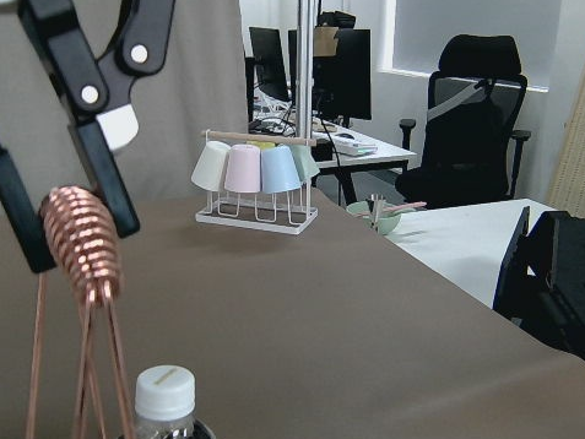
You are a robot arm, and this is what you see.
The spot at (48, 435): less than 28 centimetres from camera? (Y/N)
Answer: N.
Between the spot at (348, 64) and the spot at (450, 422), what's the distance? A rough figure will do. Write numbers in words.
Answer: One hundred sixty-nine centimetres.
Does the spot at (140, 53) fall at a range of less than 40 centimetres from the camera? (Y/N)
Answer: Y.
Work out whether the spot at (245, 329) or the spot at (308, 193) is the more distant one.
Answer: The spot at (308, 193).
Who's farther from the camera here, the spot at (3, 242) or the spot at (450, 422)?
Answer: The spot at (3, 242).
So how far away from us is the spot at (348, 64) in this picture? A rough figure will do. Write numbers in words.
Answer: Two hundred nine centimetres.
